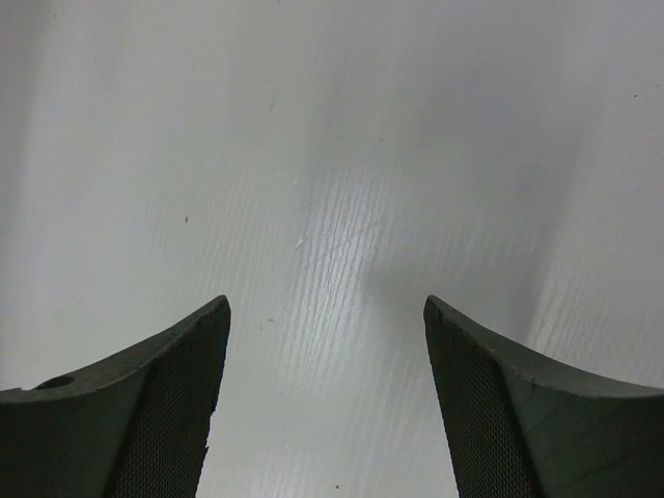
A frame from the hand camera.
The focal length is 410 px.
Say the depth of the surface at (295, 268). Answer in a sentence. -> From the lens, the surface at (295, 268) is about 0.224 metres away.
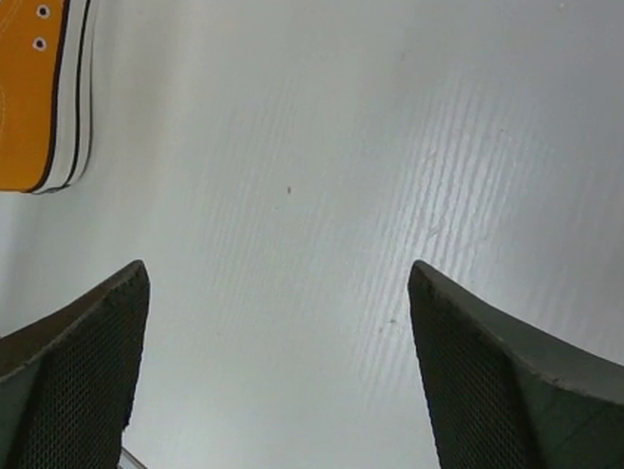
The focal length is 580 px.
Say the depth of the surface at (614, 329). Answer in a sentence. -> From the lens, the surface at (614, 329) is about 0.221 metres away.
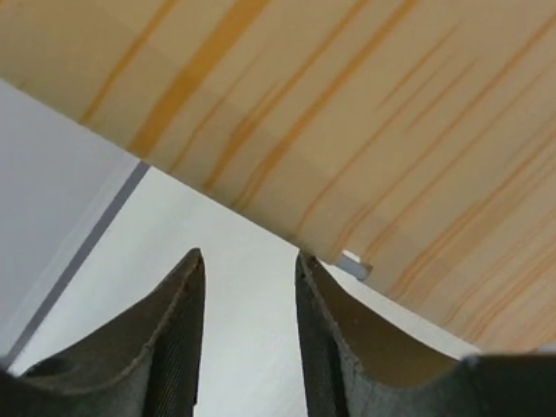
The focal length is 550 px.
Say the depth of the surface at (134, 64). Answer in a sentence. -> From the lens, the surface at (134, 64) is about 0.111 metres away.
